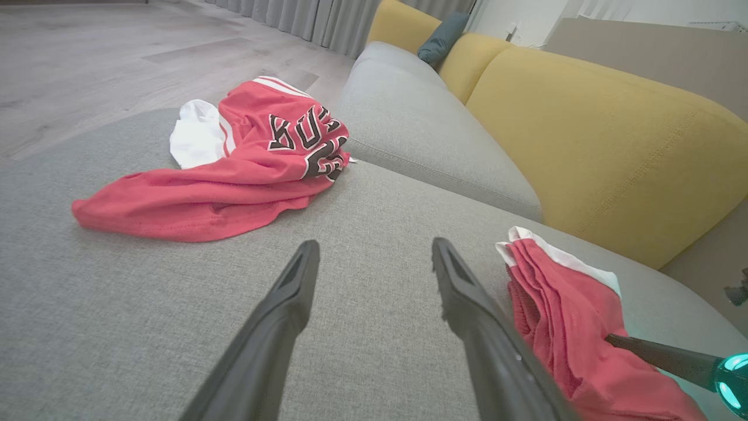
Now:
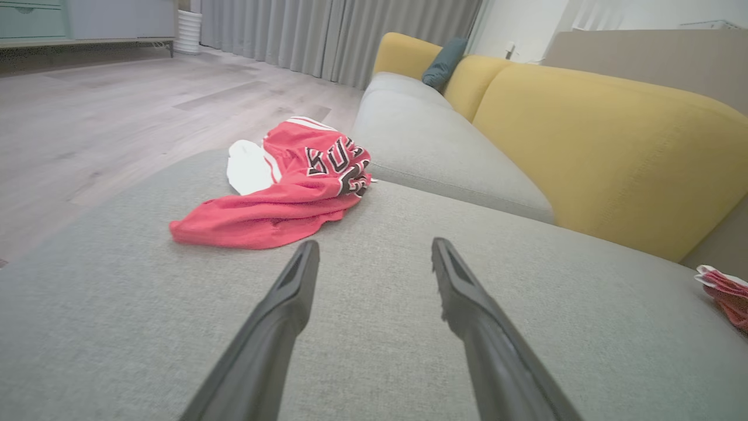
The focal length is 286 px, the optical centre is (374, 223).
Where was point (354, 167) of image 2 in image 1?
[327, 144]
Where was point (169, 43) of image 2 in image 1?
out of view
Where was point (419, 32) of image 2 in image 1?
[420, 2]
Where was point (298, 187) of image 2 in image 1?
[252, 165]
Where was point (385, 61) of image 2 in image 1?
[380, 29]
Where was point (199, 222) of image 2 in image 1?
[111, 204]
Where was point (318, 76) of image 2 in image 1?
[308, 39]
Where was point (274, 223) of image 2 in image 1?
[216, 209]
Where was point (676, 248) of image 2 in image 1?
[659, 255]
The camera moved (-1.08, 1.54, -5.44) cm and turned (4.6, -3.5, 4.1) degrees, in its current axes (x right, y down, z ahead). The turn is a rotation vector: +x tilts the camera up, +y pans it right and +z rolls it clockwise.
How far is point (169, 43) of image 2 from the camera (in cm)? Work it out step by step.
Match in image 1: out of view, so can't triangulate
Depth ~ 246.1 cm
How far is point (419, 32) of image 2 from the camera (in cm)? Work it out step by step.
Match in image 1: (420, 2)
Lens distortion: small
Corrected for the turn = (420, 2) rotated by (-4.6, 3.5, -4.1) degrees = (421, 32)
Disparity in x = 421 - 419 = 2 px, too small to triangulate
Depth ~ 327.9 cm
